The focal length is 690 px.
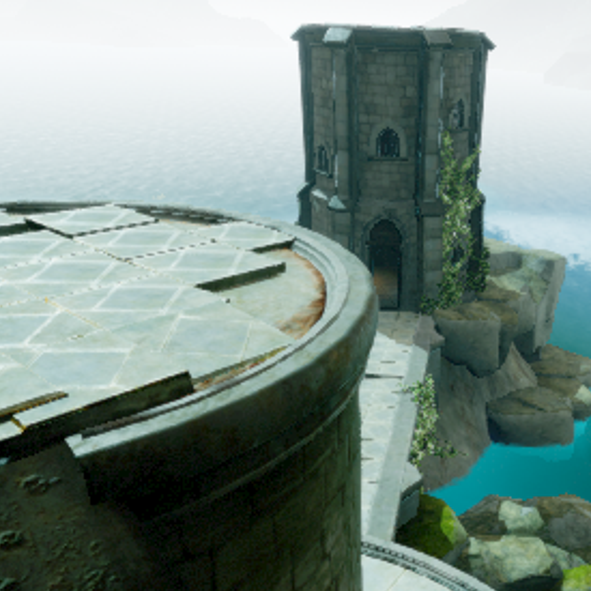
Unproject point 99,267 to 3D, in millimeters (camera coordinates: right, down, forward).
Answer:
(-1494, -154, 6052)

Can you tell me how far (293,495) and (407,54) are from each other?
929 inches

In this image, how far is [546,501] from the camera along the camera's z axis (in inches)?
778

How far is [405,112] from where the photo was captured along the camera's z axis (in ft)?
86.0

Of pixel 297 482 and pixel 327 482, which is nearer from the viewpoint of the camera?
pixel 297 482

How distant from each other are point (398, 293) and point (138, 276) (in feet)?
75.8

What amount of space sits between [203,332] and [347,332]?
3.04 ft

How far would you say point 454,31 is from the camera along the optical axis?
25515mm

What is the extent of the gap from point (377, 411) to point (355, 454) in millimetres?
14990

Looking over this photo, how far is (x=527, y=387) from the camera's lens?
29.0 m

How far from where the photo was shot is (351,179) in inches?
1070

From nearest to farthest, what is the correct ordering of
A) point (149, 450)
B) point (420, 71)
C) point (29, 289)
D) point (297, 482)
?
1. point (149, 450)
2. point (297, 482)
3. point (29, 289)
4. point (420, 71)

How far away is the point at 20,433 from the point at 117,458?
0.47 m

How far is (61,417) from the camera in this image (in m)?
3.57

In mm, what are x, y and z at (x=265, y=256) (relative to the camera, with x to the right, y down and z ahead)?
(-217, -287, 6284)

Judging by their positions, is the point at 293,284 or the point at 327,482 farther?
the point at 293,284

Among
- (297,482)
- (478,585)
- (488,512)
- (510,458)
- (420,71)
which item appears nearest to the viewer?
(297,482)

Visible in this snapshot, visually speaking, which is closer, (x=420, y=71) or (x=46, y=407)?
(x=46, y=407)

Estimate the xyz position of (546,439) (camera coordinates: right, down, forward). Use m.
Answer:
(10.35, 5.86, 26.68)

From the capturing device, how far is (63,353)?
4278mm

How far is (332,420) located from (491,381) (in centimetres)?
2521

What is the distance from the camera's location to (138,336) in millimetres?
4626

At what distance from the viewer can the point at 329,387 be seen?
169 inches
